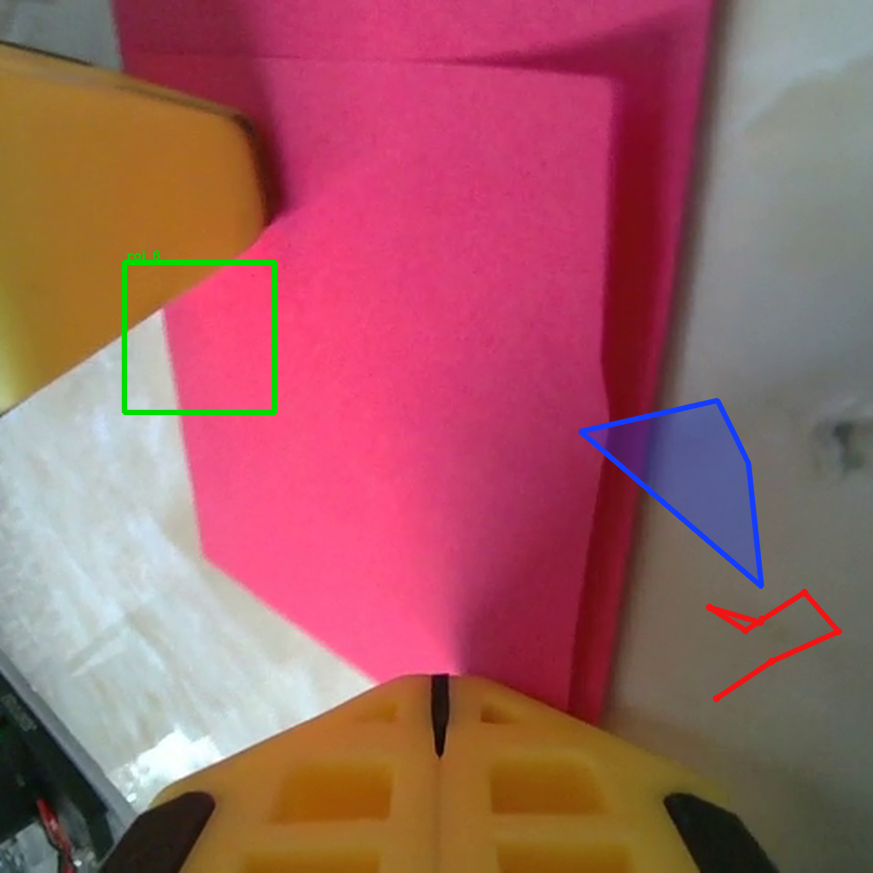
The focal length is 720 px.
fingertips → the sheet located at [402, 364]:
2 inches
